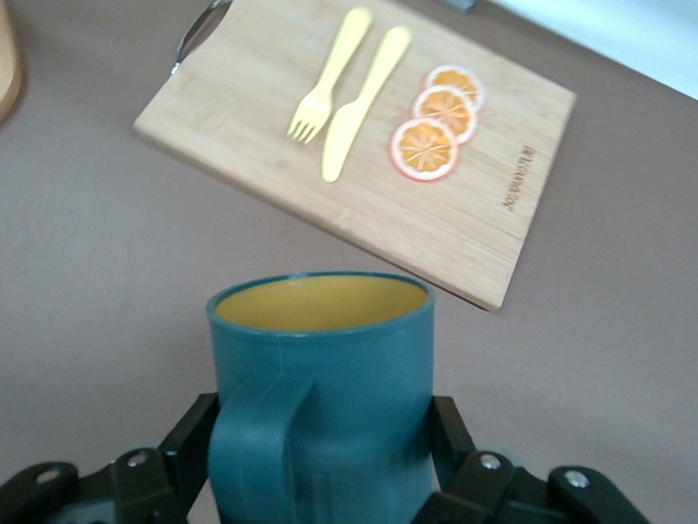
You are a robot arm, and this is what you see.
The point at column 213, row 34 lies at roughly 36.8 cm from the camera.
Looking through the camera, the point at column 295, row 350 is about 11.5 cm away.
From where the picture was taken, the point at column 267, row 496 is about 9.8 cm away.
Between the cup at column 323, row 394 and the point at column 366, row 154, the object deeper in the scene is the point at column 366, row 154.
